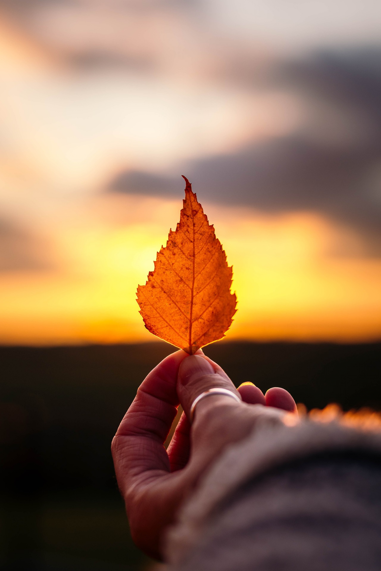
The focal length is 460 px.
Operator: Estimate, in the real 3D scene, the distance from the orange leaf at pixel 188,284 to the silver ring at pixel 210,394.
A) 18.9cm
B) 9.5cm
C) 37.5cm
D) 4.8cm
Robot: D
Operator: the orange leaf at pixel 188,284 broader than 2cm
A) No
B) Yes
Robot: B
Operator: how long is the orange leaf at pixel 188,284
A) 7.3cm
B) 12.5cm
Robot: A
Operator: longest dimension the silver ring at pixel 210,394
A) 3.7cm
B) 1.9cm
Robot: B
